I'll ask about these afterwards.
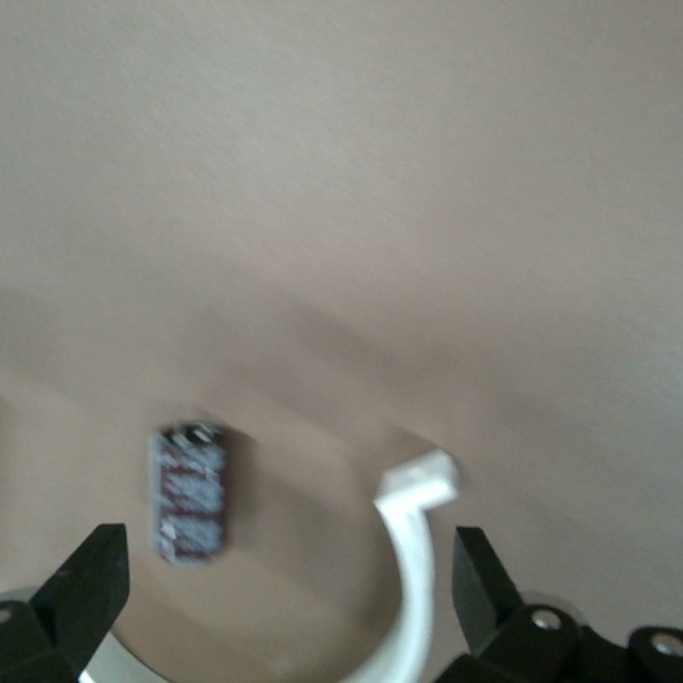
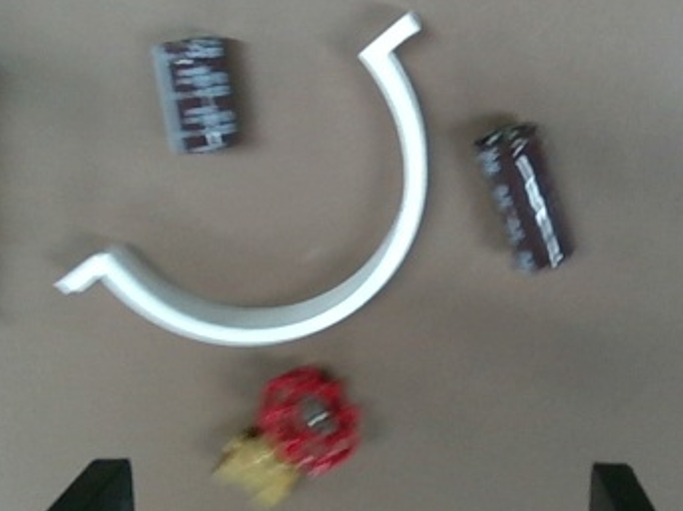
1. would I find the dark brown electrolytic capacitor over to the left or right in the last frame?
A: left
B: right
B: right
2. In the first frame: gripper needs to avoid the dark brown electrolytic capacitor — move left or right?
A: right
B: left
A: right
